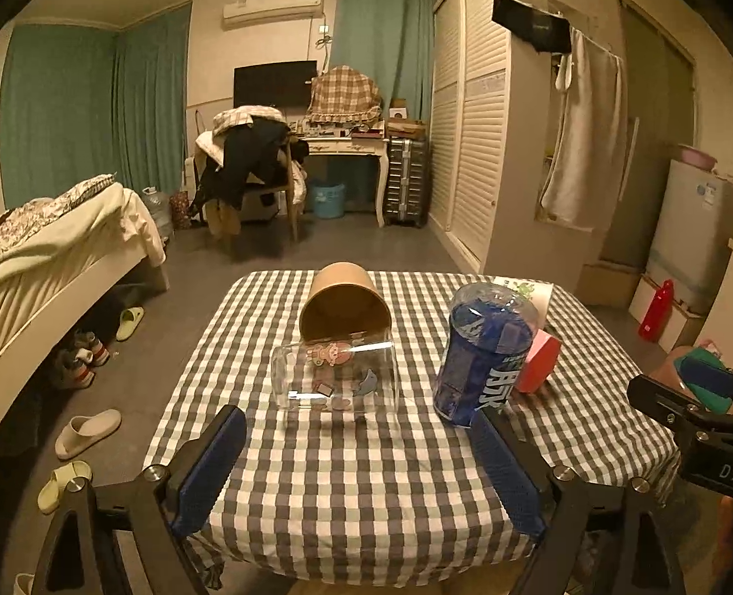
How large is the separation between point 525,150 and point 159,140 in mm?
3233

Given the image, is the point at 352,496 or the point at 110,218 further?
the point at 110,218

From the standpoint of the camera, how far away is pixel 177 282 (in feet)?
5.015

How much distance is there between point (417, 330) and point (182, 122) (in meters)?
3.259

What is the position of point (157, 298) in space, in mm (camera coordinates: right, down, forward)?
(-1100, -17, 1371)

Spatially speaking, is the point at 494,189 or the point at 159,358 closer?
the point at 159,358

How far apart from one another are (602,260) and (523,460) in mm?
1896

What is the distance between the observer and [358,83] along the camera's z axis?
7.030ft

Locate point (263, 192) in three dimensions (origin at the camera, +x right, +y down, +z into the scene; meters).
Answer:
(-0.622, -0.658, 1.759)

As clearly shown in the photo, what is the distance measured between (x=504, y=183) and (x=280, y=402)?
1.294 meters

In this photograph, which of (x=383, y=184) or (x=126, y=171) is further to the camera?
(x=126, y=171)

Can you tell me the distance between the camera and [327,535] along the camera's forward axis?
15.5 centimetres

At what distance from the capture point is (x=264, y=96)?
2.193 m

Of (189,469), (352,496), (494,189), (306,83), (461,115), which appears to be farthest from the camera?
(306,83)

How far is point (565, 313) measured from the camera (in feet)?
1.394

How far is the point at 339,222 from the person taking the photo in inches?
97.97

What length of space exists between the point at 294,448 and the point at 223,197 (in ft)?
5.608

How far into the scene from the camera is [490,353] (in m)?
0.199

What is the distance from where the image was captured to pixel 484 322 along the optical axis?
20.2 cm

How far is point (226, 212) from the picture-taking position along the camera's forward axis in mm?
1806

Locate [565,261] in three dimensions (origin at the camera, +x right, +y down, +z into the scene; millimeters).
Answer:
(1029, -208, 1360)

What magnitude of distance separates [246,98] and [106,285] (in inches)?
83.28

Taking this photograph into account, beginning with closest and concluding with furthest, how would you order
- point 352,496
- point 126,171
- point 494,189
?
point 352,496, point 494,189, point 126,171
